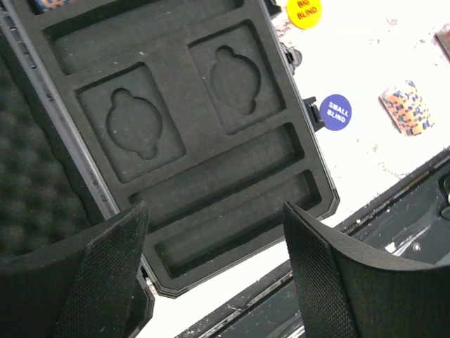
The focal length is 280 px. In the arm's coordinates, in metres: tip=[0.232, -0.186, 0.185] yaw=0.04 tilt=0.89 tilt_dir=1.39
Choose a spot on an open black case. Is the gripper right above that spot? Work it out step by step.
Open black case: pixel (211, 141)
Going straight down, the gripper lands at: (186, 188)
Offset right in the image ≈ 0.021 m
Offset up in the image ≈ 0.046 m
Image right, in the arm's axes = (cos(yaw), sin(yaw)) = (cos(0.04), sin(0.04)) = (0.999, 0.040)
Image up, in the arm's axes = (-sin(yaw), cos(yaw)) = (-0.040, 0.999)
Move = offset right × image right + offset up × image up = 0.021 × (0.999, 0.040) + 0.046 × (-0.040, 0.999) = (0.019, 0.047) m
Target = tip + move = (0.232, -0.186) + (0.019, 0.047) = (0.251, -0.139) m
Distance to move = √(0.019² + 0.047²) = 0.051 m
Lined up (within 0.02 m)? 0.051 ≥ 0.02, so no
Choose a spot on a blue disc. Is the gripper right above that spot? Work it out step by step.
Blue disc: pixel (336, 113)
Going straight down, the gripper lands at: (186, 188)
Offset right in the image ≈ 0.199 m
Offset up in the image ≈ 0.092 m
Image right, in the arm's axes = (cos(yaw), sin(yaw)) = (cos(0.04), sin(0.04)) = (0.999, 0.040)
Image up, in the arm's axes = (-sin(yaw), cos(yaw)) = (-0.040, 0.999)
Move = offset right × image right + offset up × image up = 0.199 × (0.999, 0.040) + 0.092 × (-0.040, 0.999) = (0.195, 0.100) m
Target = tip + move = (0.232, -0.186) + (0.195, 0.100) = (0.427, -0.086) m
Distance to move = √(0.195² + 0.100²) = 0.219 m
Lined up (within 0.02 m)? 0.219 ≥ 0.02, so no
